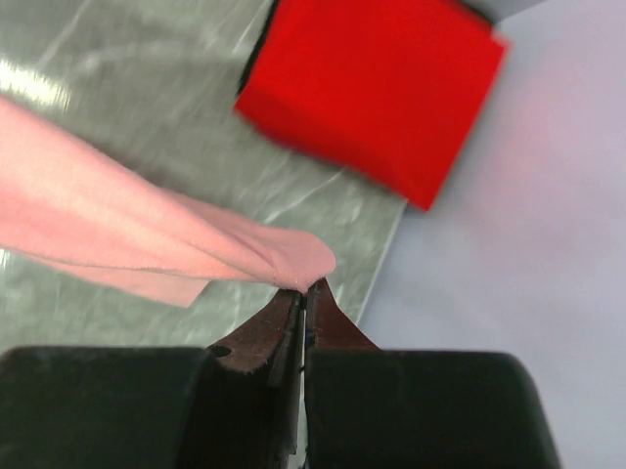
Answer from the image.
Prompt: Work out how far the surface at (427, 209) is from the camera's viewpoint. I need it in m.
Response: 0.45 m

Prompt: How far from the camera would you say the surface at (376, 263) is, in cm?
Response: 49 cm

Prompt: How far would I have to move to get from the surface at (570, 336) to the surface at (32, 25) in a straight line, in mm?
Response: 507 mm

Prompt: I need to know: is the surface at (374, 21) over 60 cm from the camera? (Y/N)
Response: N

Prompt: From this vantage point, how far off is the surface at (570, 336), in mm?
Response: 300 mm

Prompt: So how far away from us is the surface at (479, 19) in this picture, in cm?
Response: 41 cm

